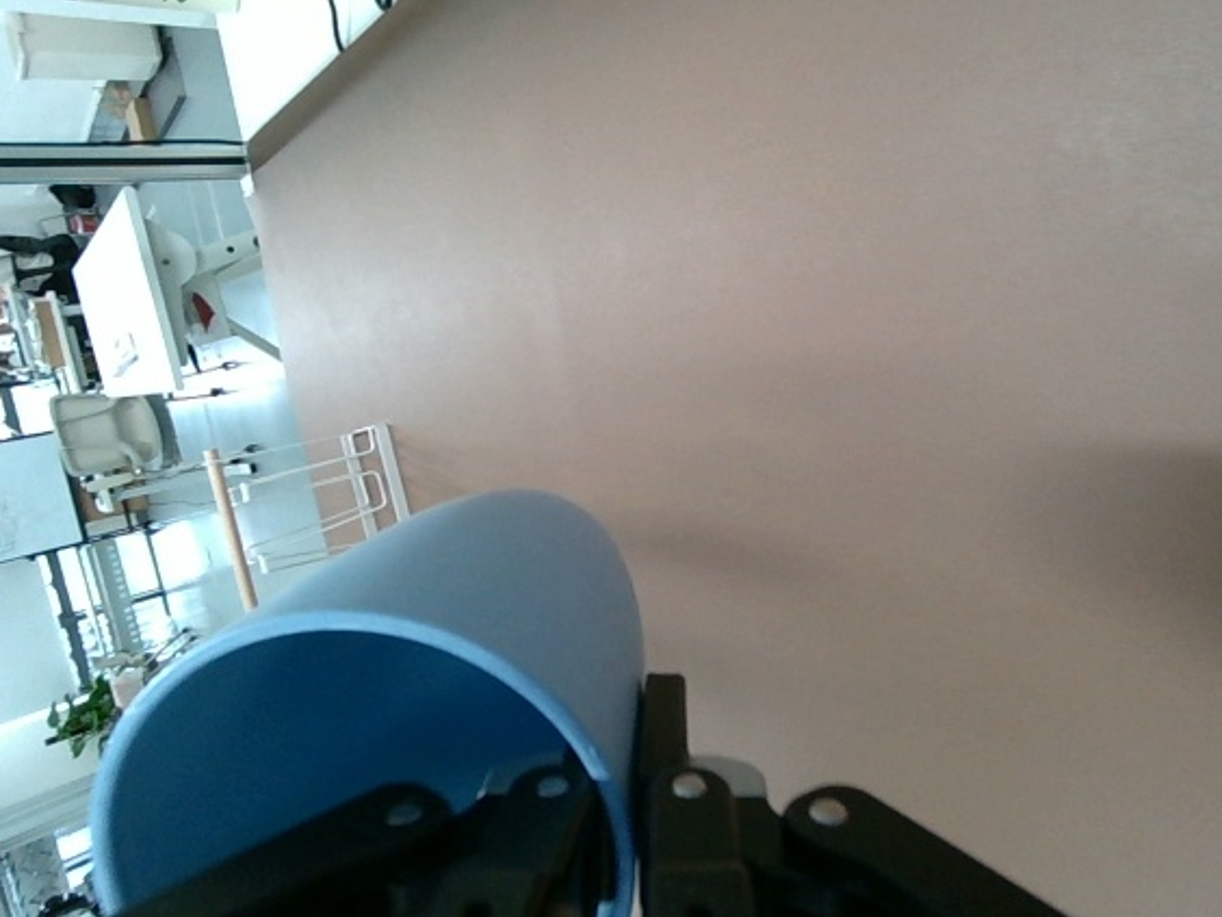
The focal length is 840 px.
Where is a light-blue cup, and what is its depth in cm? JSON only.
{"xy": [464, 644], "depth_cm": 11.5}
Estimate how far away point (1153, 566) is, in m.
0.345
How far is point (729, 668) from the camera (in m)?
0.579
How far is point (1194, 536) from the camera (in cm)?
33.0
